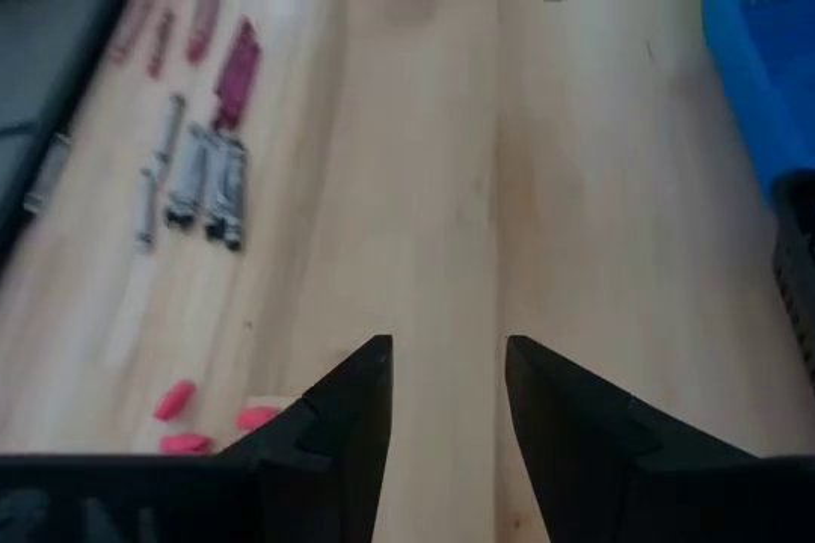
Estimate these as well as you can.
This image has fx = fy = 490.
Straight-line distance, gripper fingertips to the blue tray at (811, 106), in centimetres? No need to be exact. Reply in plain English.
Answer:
Something like 24 cm.
